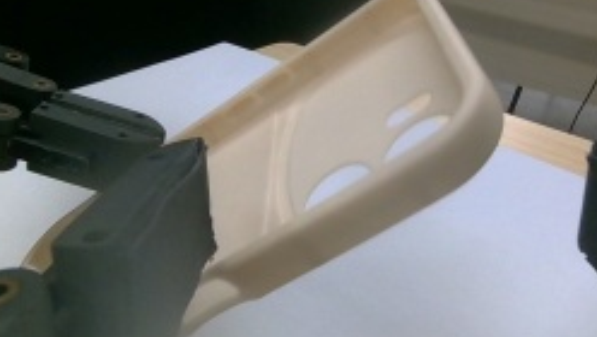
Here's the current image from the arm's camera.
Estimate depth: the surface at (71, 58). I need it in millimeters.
About 1410 mm
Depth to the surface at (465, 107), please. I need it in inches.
About 3.6 in
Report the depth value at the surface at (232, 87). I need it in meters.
About 0.567 m
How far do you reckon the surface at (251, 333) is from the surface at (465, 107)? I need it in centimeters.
About 23.0 cm
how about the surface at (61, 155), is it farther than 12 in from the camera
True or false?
False
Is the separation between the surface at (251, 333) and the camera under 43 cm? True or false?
True
